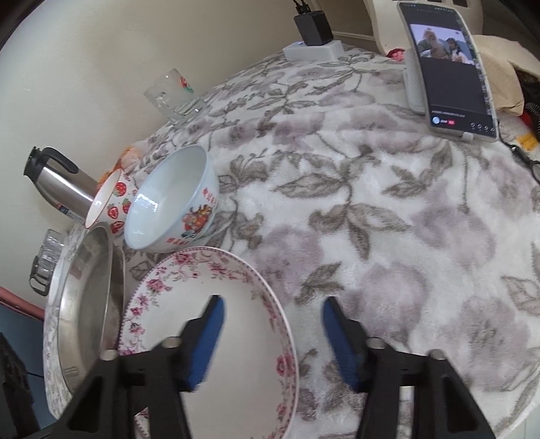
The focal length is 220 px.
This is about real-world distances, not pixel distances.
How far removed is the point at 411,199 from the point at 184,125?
420mm

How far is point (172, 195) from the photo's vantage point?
22.7 cm

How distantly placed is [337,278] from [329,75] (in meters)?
0.291

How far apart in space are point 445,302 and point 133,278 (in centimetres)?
31.2

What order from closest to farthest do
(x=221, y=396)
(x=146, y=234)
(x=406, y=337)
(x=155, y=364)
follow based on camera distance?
(x=155, y=364)
(x=406, y=337)
(x=221, y=396)
(x=146, y=234)

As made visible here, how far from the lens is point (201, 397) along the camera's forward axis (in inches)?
4.84

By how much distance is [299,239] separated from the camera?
161 mm

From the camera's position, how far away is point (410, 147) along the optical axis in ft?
0.506

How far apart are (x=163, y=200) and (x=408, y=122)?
26.9 cm

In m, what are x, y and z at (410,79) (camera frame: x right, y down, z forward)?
(0.130, -0.137, 0.147)

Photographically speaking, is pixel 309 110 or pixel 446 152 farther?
pixel 309 110

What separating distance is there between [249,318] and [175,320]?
0.080 meters

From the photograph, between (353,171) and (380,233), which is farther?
(353,171)

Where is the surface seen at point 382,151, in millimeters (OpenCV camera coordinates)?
(95, -60, 164)

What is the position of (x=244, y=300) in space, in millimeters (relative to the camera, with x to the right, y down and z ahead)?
(-18, 57, 149)

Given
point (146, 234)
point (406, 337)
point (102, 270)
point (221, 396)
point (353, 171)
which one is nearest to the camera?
point (406, 337)

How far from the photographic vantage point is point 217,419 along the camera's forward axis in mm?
108

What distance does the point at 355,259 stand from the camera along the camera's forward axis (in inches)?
5.32

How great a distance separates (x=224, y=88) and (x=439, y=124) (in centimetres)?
42.8

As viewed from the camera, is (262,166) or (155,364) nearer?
(155,364)

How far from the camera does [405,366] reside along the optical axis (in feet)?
0.186

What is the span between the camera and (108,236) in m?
0.195

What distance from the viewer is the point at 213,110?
36.7 cm
